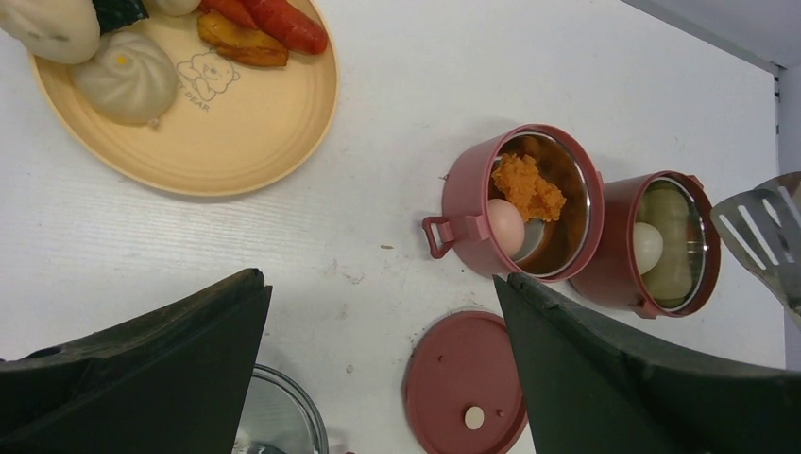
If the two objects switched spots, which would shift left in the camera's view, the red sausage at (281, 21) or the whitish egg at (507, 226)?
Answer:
the whitish egg
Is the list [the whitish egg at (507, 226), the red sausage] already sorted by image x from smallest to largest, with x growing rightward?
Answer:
no
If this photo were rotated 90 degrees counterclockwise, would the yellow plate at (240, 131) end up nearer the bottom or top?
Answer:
bottom
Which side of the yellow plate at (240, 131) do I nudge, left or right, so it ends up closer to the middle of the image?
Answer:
left
